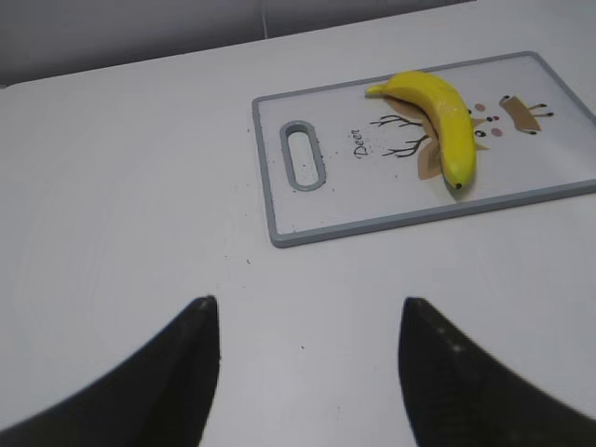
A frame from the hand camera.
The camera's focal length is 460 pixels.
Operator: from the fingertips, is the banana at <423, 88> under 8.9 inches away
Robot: Nope
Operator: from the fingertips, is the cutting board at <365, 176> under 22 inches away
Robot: Yep
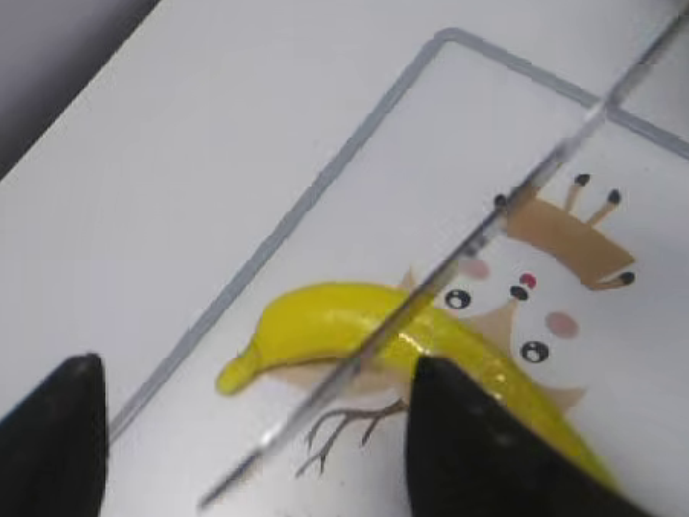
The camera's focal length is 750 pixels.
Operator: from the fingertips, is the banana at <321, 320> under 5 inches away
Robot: Nope
